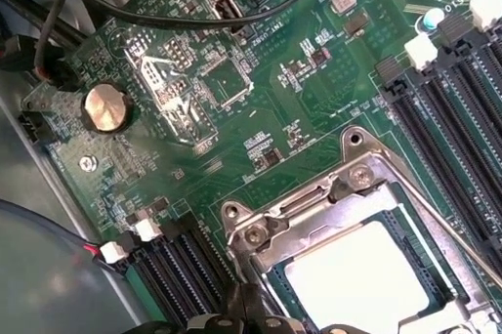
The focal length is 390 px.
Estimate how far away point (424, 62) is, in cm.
11.7
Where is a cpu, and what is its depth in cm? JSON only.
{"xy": [355, 281], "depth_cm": 14.5}
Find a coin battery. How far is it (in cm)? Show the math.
Pixel: (104, 106)
Edge pixels: (103, 132), (111, 83)
Size in the image = √((111 - 103)² + (132 - 83)²) = 50 px
Real size ≈ 2.1 cm
Depth = focal length · real size / size in the image = 390 · 2.1 / 50 = 16.4 cm
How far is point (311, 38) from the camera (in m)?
0.141
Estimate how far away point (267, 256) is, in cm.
15.3
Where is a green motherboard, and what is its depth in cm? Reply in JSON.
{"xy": [289, 89], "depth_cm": 14.6}
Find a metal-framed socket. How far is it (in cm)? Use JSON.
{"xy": [309, 209], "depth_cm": 14.7}
